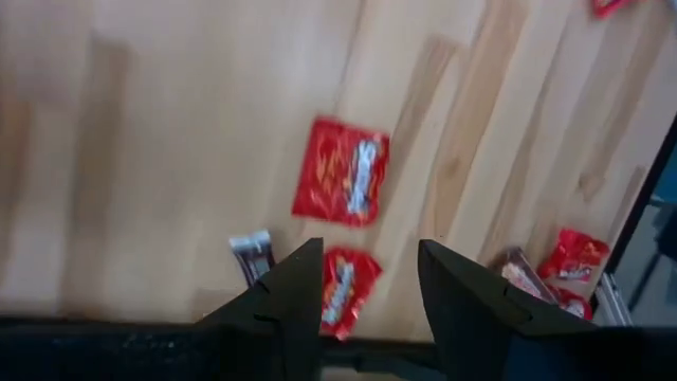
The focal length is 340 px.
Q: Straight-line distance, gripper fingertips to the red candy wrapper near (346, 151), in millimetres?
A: 172 mm.
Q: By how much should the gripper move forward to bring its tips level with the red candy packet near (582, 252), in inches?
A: About 9 in, forward only.
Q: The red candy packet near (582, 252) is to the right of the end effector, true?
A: Yes
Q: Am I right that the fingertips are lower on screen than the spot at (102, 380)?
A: No.
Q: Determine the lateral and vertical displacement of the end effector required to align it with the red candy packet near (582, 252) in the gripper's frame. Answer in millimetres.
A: It's 240 mm to the right and 123 mm down.
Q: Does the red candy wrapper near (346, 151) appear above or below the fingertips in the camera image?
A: The red candy wrapper near (346, 151) appears above the fingertips in the camera image.
